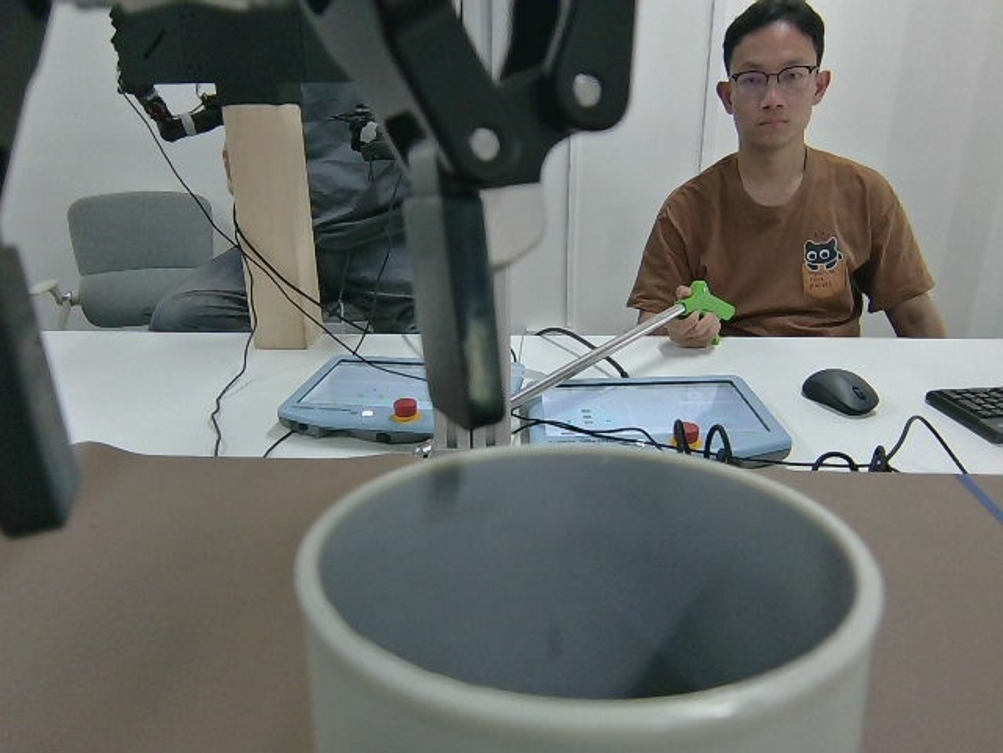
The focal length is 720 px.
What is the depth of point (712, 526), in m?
0.14
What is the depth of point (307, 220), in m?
1.24
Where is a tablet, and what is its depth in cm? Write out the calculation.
Pixel: (601, 407)
Edges: (532, 402), (776, 419)
Size in pixels = √((776 − 532)² + (419 − 402)²) = 245 px
True size ≈ 29.9 cm
Distance = focal length × true size / size in pixels = 720 × 29.9 / 245 = 87.9 cm
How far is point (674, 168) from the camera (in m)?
2.38
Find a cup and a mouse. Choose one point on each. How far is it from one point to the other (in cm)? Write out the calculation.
Cup: at (506, 600), depth ≈ 14.6 cm
Mouse: at (843, 391), depth ≈ 97.6 cm
Difference across the image ≈ 45.9 cm
Depth difference = 97.6 − 14.6 = 83.0 cm
Total distance = √(difference across the image² + depth difference²) = √(45.9² + 83.0²) = 94.8 cm
